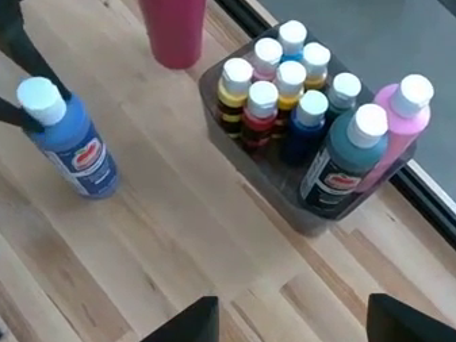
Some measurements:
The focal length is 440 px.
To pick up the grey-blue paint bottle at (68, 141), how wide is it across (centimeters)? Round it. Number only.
4
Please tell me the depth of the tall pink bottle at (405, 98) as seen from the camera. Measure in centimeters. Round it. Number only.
35
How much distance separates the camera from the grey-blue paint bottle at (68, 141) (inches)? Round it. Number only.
13
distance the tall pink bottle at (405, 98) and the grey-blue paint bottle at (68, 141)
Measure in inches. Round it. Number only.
11
